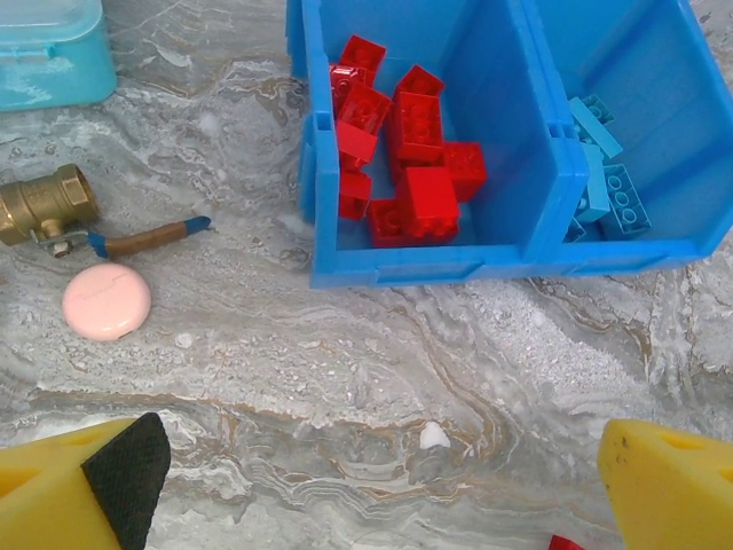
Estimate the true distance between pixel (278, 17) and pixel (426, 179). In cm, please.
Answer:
23.0
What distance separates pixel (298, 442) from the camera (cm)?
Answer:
28.9
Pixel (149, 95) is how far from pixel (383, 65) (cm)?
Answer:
19.8
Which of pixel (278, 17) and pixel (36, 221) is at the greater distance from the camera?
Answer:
pixel (278, 17)
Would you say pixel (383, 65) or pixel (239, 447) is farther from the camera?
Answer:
pixel (383, 65)
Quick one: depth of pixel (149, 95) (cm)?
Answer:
35.0
